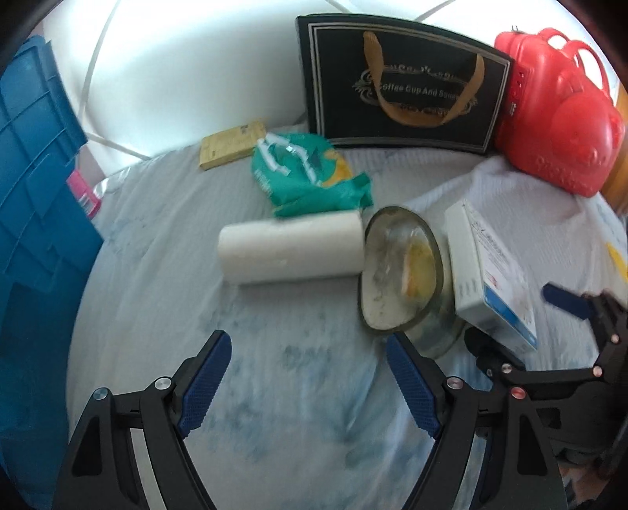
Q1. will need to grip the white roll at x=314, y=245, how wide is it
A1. 44 millimetres

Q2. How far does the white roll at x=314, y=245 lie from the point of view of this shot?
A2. 161 millimetres

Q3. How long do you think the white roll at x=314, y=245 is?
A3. 101 millimetres

